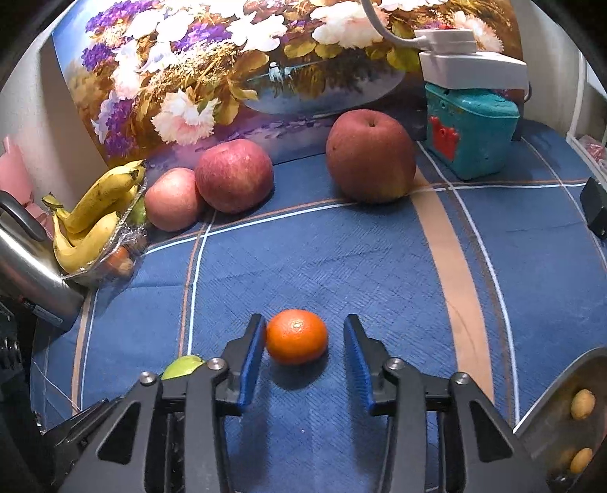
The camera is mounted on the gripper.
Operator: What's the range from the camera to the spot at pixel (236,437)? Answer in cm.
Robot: The spot at pixel (236,437) sits about 11.6 centimetres away.
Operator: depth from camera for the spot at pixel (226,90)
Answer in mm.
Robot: It's 180 millimetres away.
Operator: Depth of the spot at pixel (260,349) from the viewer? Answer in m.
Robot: 0.101 metres or so.
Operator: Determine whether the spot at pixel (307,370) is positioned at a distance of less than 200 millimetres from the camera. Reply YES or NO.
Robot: YES
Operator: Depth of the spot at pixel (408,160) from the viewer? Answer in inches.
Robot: I'd estimate 5.9 inches.
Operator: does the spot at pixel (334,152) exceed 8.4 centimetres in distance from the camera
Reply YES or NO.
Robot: YES
